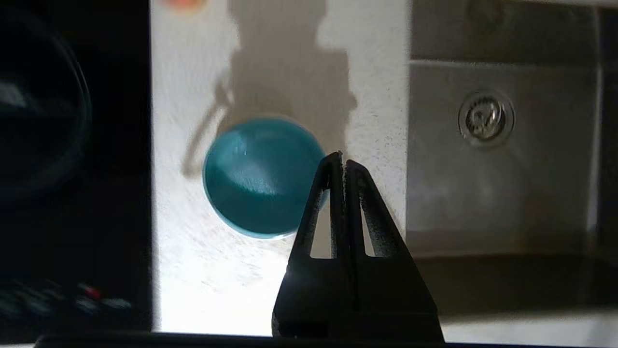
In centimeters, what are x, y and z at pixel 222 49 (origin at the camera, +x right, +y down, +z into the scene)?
(-10.0, -14.8, 35.8)

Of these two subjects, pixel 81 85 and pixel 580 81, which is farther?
pixel 580 81

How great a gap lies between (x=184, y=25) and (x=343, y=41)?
18.4 cm

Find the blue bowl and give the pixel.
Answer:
[260, 176]

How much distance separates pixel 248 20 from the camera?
0.362 meters

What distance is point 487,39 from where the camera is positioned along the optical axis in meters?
0.575

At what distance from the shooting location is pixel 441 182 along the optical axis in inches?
23.83

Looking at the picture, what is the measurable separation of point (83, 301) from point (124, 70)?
10.14 inches

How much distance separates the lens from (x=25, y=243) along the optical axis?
333mm

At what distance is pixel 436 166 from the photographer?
1.984 ft

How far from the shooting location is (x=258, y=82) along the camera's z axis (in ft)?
1.191

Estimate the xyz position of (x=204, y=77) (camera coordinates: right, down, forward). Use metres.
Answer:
(-0.120, -0.115, 0.355)

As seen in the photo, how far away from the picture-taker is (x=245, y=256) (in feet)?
1.192

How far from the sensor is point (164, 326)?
35.4 centimetres

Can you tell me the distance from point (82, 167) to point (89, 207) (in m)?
0.044

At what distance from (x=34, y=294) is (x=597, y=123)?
0.954 meters

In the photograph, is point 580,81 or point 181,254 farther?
point 580,81
